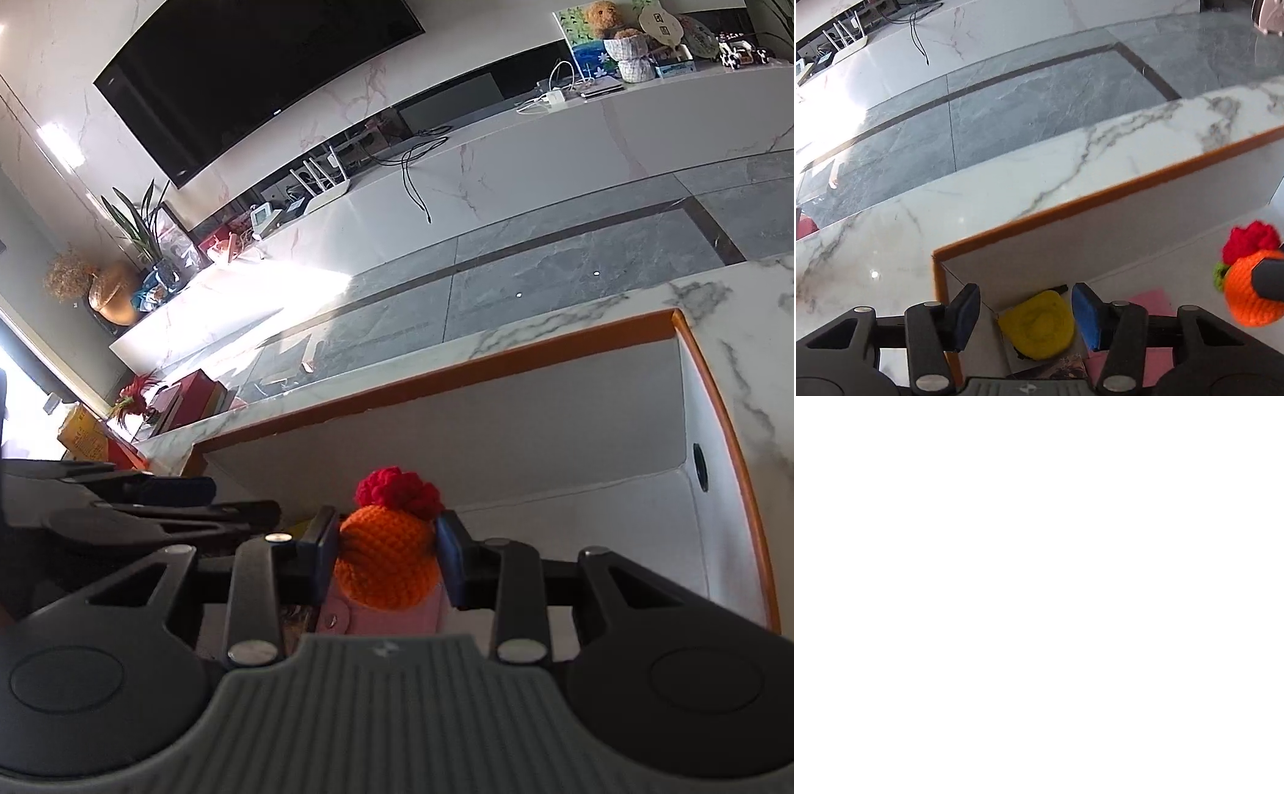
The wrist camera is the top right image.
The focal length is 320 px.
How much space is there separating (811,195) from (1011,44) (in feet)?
3.681

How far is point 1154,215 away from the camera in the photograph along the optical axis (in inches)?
8.09

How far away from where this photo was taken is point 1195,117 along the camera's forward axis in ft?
1.149

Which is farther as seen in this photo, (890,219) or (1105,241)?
(890,219)

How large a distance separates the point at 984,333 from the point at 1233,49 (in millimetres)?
1518

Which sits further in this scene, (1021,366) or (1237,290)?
(1021,366)

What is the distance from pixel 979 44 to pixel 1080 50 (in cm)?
45.0

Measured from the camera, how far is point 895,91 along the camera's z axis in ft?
4.414

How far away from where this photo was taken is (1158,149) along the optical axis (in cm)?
32.9

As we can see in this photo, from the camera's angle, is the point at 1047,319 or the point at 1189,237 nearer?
the point at 1047,319

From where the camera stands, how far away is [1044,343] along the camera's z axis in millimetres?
214

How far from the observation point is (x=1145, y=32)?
4.225 ft

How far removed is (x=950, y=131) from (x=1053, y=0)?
761mm

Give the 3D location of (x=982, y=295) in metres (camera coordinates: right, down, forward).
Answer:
(-0.041, 0.070, 0.219)

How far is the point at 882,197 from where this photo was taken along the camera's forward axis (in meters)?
0.978

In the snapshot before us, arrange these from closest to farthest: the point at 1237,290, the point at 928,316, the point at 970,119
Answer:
the point at 928,316
the point at 1237,290
the point at 970,119

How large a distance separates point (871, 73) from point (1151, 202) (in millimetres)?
1456

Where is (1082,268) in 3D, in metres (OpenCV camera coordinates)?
(0.032, 0.053, 0.237)

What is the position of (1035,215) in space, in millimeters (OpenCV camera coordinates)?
(-2, 9, 170)

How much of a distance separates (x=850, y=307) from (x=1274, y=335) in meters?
0.413

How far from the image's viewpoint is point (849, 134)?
50.97 inches

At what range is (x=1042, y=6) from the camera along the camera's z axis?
1239 millimetres

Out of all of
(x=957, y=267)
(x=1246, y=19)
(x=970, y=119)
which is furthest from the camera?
(x=1246, y=19)
